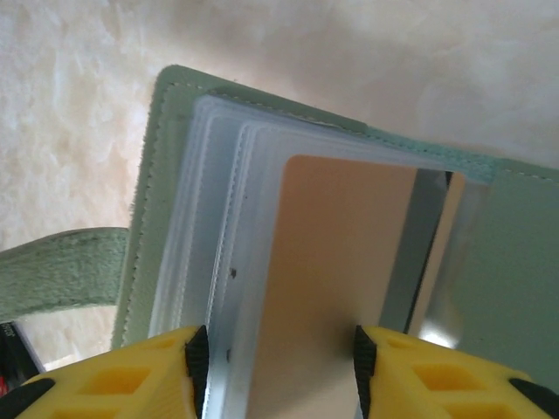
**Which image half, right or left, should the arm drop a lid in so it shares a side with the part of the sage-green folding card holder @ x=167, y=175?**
left

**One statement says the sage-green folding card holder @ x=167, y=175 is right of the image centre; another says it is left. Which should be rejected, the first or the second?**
the first

